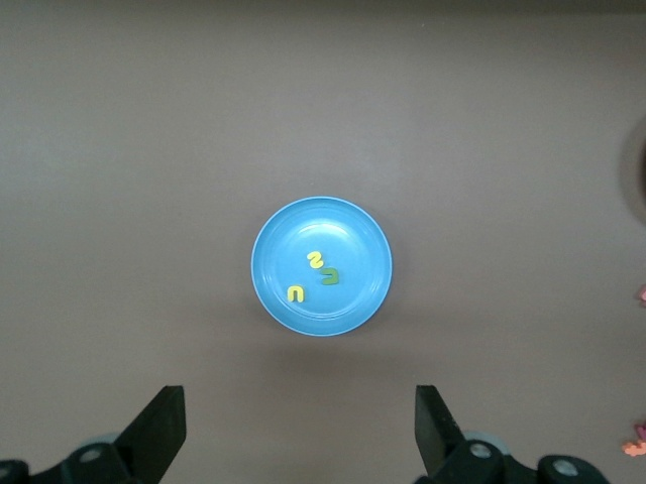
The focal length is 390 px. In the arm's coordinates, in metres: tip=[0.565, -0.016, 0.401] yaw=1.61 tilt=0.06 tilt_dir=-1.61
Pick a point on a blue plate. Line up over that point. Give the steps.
Blue plate: at (321, 259)
Spot straight below the gripper: (337, 266)
Gap right in the picture ~ -0.023 m
Gap up in the picture ~ 0.011 m
Picture right, in the arm's axes = (cos(yaw), sin(yaw)) = (cos(1.61), sin(1.61)) = (-0.039, 0.999)
Picture up, in the arm's axes = (-sin(yaw), cos(yaw)) = (-0.999, -0.039)
Move = gap right * picture right + gap up * picture up = -0.023 * (-0.039, 0.999) + 0.011 * (-0.999, -0.039) = (-0.010, -0.023) m
Goal = tip + move = (0.565, -0.016) + (-0.010, -0.023) = (0.555, -0.039) m
Distance to move = sqrt((-0.010)**2 + (-0.023)**2) = 0.025 m
Already lined up (within 0.02 m)? 0.025 >= 0.02, so no
